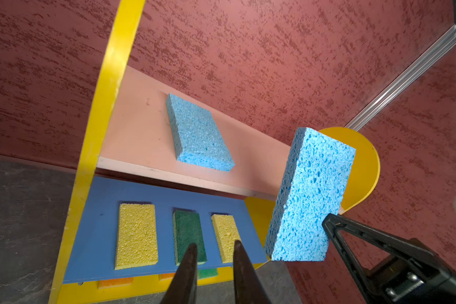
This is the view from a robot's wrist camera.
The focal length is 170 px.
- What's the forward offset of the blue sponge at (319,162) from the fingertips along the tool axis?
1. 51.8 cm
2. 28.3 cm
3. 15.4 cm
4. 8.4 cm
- 4
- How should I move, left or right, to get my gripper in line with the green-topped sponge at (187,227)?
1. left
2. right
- 1
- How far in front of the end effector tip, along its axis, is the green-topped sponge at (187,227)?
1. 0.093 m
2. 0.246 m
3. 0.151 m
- 2
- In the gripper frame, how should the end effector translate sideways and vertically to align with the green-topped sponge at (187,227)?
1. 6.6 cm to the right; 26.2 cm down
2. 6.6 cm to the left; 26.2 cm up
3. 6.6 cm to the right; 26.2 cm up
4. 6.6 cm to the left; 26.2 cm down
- 4
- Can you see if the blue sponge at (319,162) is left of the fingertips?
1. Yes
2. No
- 2
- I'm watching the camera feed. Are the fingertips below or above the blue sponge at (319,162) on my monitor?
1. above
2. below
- 2
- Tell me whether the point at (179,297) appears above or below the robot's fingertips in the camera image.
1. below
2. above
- 1
